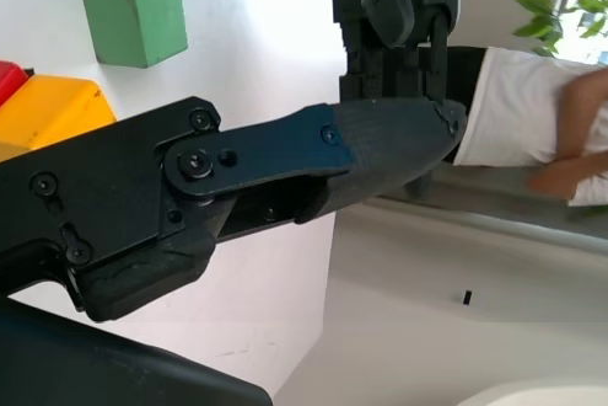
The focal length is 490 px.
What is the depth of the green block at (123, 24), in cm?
34.0
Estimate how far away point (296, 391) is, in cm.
121.9
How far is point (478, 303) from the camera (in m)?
1.48
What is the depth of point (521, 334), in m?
1.36
